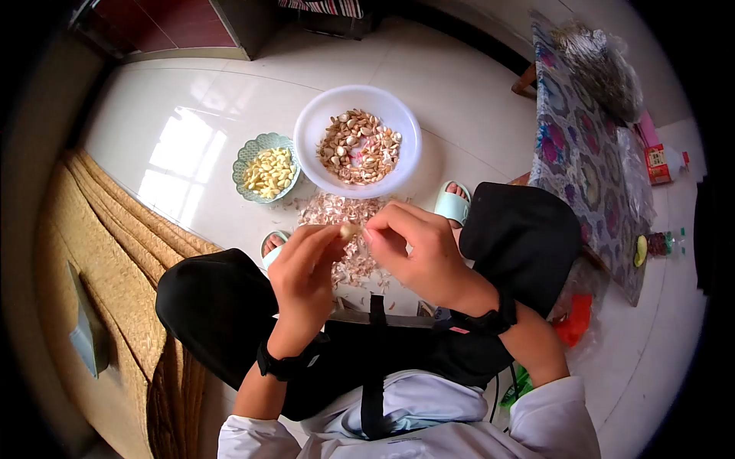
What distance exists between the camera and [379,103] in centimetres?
59.9

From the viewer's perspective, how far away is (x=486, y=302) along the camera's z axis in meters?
0.187

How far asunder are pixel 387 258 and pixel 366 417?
248mm

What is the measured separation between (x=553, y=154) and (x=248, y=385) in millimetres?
585

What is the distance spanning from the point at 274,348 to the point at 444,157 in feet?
2.226

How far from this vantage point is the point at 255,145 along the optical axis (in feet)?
2.062

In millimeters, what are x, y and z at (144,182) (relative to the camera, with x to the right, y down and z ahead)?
(-2233, -567, 1691)

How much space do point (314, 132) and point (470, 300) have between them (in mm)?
627

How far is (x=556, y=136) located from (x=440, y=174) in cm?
39.3

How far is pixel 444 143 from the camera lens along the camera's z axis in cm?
66.2

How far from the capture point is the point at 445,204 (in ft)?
2.025

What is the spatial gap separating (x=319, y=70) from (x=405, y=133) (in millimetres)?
380

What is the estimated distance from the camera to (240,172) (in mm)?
620

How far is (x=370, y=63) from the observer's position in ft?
2.177

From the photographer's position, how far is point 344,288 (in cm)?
66.1

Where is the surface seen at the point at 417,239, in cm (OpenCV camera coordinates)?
(4.7, 0.2, 17.1)

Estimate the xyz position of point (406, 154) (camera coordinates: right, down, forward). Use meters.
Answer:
(0.146, -0.225, 0.616)

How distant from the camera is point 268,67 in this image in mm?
648
